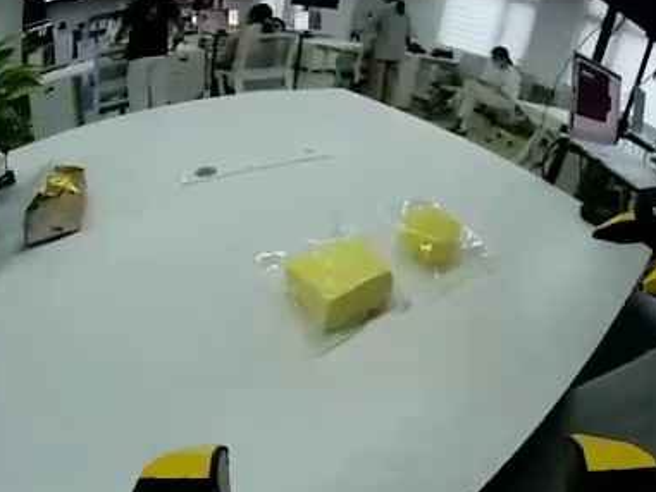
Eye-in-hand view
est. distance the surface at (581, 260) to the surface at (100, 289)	68.6 cm
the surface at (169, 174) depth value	60.7 cm
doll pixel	not in the image
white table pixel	(99, 363)
